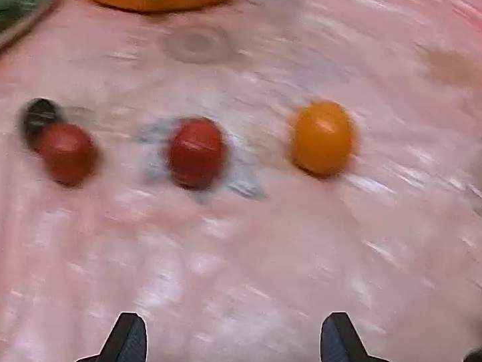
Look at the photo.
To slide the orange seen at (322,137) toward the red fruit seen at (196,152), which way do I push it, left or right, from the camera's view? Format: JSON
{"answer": "left"}

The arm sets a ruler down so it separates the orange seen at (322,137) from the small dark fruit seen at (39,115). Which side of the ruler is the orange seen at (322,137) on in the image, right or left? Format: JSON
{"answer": "right"}

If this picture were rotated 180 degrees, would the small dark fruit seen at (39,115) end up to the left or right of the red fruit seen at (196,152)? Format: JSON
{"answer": "right"}

